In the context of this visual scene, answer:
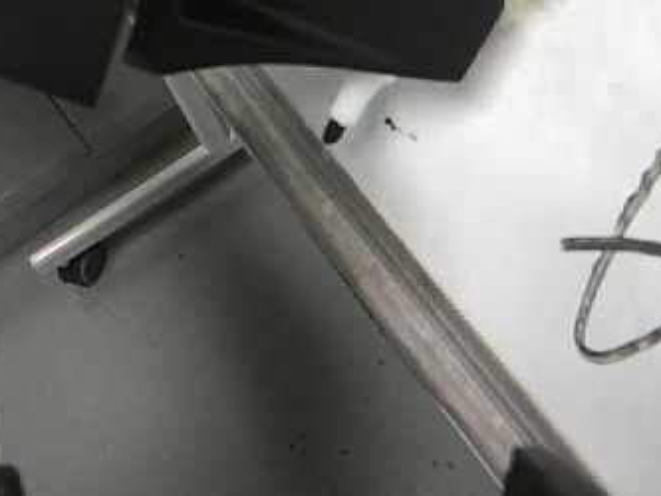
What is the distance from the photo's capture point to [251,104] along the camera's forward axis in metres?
0.30

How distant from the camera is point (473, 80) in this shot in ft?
0.77

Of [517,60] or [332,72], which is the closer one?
[517,60]

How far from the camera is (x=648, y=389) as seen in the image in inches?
8.22

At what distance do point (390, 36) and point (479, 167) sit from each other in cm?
4.1

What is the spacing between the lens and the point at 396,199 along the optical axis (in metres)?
0.26

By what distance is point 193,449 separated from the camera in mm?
988

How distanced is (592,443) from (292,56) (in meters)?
0.11

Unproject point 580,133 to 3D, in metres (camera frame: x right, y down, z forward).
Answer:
(0.054, -0.025, 0.215)

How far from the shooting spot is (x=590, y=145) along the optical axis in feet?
0.70

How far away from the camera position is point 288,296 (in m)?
1.00

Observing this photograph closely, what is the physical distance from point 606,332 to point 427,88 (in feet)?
0.25

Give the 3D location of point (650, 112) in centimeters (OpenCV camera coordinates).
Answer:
(6.4, -2.7, 20.2)

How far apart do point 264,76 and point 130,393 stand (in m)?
0.75

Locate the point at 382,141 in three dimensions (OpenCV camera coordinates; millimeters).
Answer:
(14, -28, 261)

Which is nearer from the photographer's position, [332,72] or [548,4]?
[548,4]

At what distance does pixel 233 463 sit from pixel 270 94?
0.75 metres

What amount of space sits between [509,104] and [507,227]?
29 millimetres

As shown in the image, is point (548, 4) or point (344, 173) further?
point (344, 173)

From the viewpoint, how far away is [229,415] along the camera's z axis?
992mm

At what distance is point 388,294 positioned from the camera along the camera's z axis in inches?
10.10
